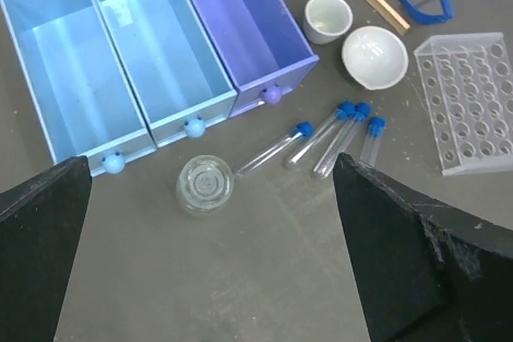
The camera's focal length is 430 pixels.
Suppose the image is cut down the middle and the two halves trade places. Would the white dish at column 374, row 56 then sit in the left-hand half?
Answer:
Yes
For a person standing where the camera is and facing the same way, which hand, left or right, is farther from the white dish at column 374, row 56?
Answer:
Left
